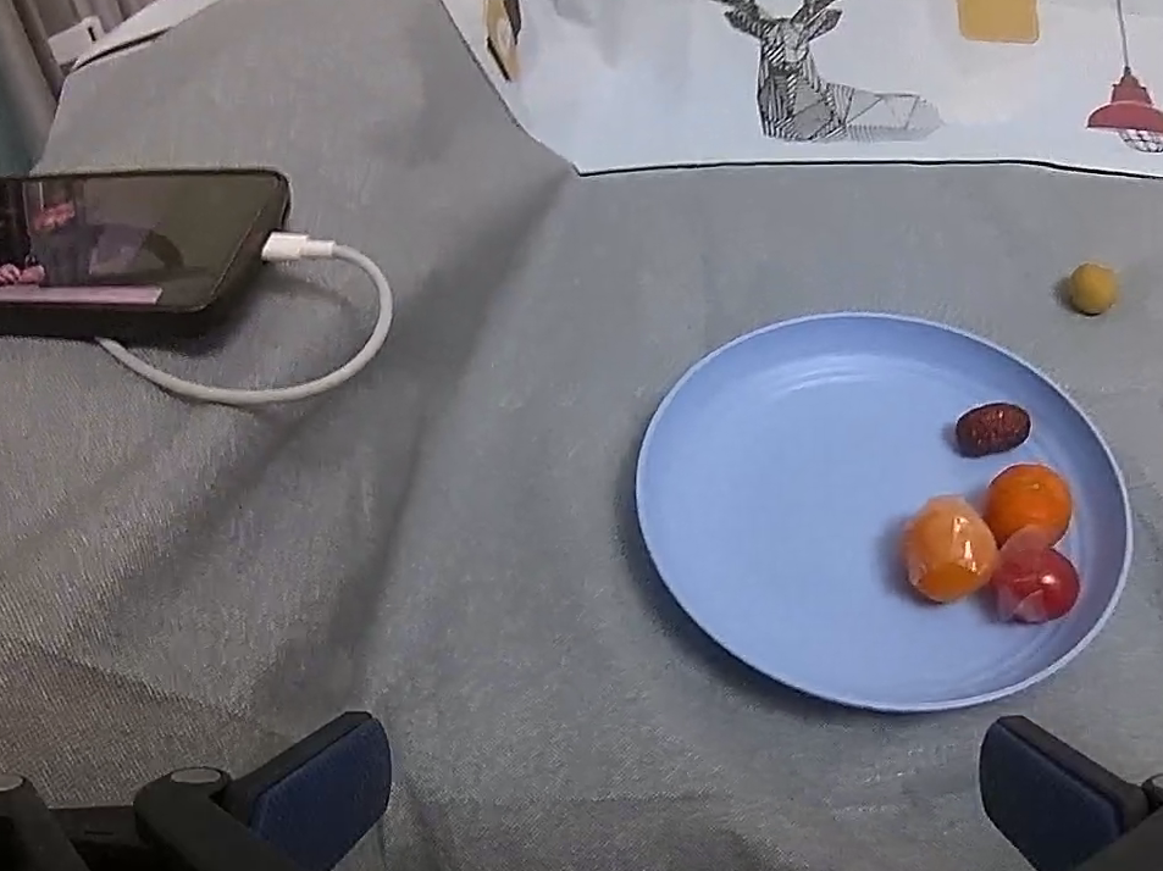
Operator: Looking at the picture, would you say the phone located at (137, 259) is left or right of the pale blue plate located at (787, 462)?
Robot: left
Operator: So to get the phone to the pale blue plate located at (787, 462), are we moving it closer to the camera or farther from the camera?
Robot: farther
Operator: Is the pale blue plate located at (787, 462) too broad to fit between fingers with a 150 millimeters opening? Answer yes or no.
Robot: yes
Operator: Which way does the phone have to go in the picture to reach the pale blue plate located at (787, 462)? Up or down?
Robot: down
